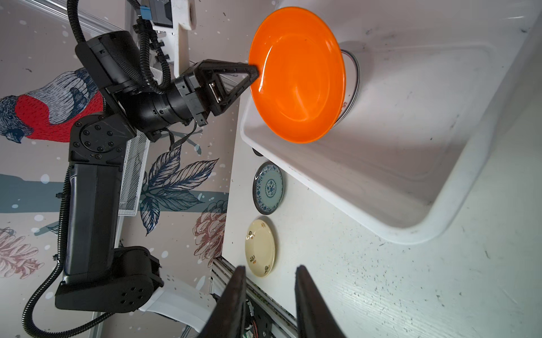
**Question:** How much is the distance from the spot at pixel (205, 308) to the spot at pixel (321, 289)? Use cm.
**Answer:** Roughly 26.2 cm

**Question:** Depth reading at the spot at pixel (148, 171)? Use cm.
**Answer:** Roughly 69.7 cm

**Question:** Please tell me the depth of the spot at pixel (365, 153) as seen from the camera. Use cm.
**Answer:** Roughly 36.3 cm

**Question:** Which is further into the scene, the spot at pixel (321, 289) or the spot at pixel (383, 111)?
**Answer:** The spot at pixel (321, 289)

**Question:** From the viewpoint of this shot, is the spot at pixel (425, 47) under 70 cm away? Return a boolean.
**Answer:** True

